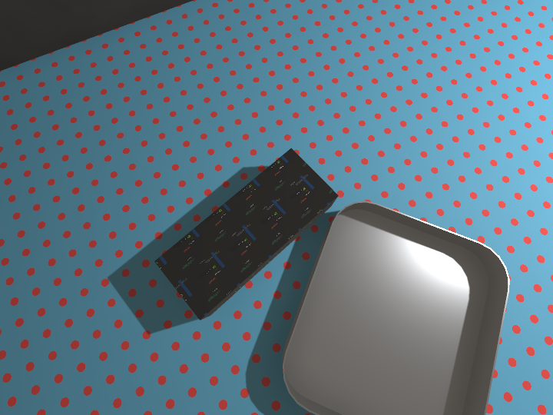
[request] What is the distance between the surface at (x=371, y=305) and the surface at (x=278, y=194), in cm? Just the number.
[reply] 22
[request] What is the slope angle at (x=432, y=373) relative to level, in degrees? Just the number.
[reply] 0
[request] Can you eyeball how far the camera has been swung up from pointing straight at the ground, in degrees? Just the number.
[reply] 15
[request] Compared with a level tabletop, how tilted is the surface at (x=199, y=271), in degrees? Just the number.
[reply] 0
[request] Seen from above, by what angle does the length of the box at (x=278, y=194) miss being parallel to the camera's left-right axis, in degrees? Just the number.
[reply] 42
